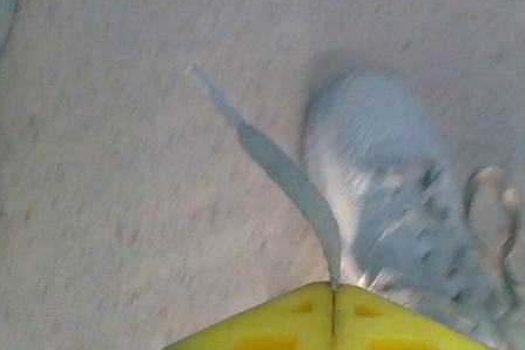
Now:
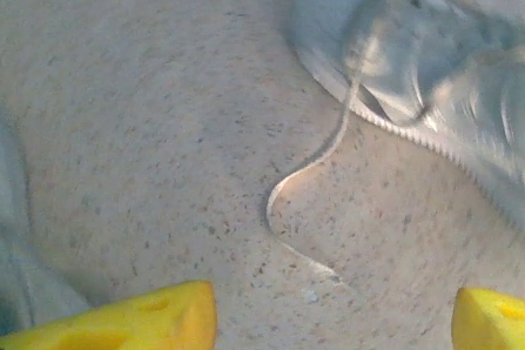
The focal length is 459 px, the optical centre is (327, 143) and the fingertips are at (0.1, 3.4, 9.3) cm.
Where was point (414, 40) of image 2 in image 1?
[397, 216]
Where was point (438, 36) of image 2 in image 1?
[416, 235]
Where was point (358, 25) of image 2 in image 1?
[367, 160]
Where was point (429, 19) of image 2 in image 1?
[422, 209]
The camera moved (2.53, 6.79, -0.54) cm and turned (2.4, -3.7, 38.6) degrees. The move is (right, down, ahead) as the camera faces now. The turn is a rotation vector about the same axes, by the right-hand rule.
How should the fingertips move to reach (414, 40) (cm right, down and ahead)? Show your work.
In image 1: (397, 216)
Lens distortion: small
Without the rotation = (397, 216) rotated by (-2.4, 3.7, -38.6) degrees = (463, 165)
Disparity in y = 165 - 40 = 125 px
Pixels from centre = 165 - 143 = 22 px
Depth = (focal length * move down - pixels from centre * move ahead) / disparity = (459 * 6.79 - 22 * (-0.54)) / 125 = (3116.61 - (-11.88)) / 125 = 3128.49 / 125 = 25.0 cm
Right of the camera = (x - centre x) * depth / focal length = (414 - 327) * 25.0 / 459 = 4.7 cm
Down from the camera = (y - centre y) * depth / focal length = (40 - 143) * 25.0 / 459 = -5.6 cm
From the fingertips = (right, down, depth) - fingertips = (4.7, -5.6, 25.0) - (0.1, 3.4, 9.3) = (4.6, -9.0, 15.7) cm
Between the fingers? no
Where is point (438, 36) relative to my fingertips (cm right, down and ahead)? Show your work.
In image 1: (416, 235)
Lens distortion: small
Without the rotation = (416, 235) rotated by (-2.4, 3.7, -38.6) degrees = (491, 168)
Disparity in y = 168 - 36 = 132 px
Pixels from centre = 168 - 143 = 25 px
Depth = (focal length * move down - pixels from centre * move ahead) / disparity = (459 * 6.79 - 25 * (-0.54)) / 132 = (3116.61 - (-13.5)) / 132 = 3130.11 / 132 = 23.7 cm
Right of the camera = (x - centre x) * depth / focal length = (438 - 327) * 23.7 / 459 = 5.7 cm
Down from the camera = (y - centre y) * depth / focal length = (36 - 143) * 23.7 / 459 = -5.5 cm
From the fingertips = (right, down, depth) - fingertips = (5.7, -5.5, 23.7) - (0.1, 3.4, 9.3) = (5.6, -8.9, 14.4) cm
Between the fingers? no
